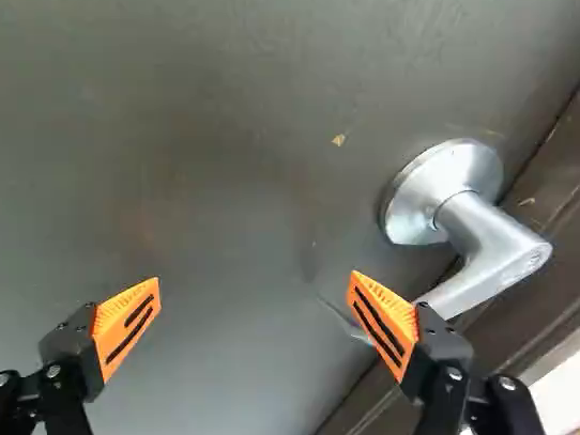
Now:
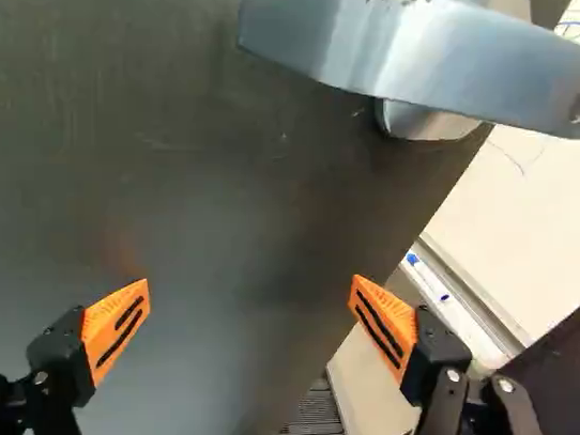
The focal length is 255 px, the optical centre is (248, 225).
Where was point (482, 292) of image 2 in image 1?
hidden
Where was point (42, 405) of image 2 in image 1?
on the gripper
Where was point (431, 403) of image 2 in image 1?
on the gripper
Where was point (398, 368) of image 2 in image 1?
on the gripper
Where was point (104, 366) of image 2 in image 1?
on the gripper
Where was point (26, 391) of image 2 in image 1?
on the gripper
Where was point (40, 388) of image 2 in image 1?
on the gripper
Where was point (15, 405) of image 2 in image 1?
on the gripper
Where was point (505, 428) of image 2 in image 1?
on the gripper
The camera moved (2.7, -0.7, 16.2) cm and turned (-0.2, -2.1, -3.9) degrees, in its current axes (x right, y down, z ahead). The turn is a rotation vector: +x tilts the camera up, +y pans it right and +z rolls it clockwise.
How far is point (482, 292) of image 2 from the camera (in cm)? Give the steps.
Same point in image 1: hidden, so can't triangulate
Estimated depth: about 46.5 cm
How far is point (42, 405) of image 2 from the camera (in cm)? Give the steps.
Same point in image 1: it moves with the camera, so can't triangulate
Estimated depth: about 9.0 cm
